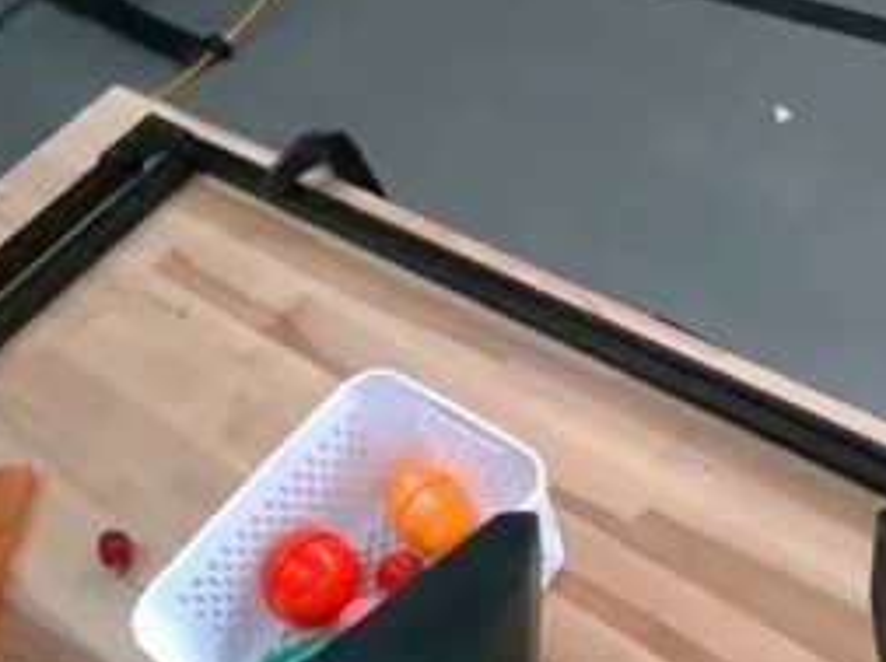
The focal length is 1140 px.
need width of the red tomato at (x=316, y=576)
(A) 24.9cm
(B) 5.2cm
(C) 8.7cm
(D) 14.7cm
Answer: B
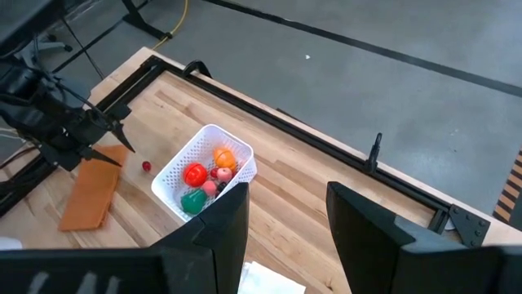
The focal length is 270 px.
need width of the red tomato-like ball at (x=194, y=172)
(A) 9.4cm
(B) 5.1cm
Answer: B
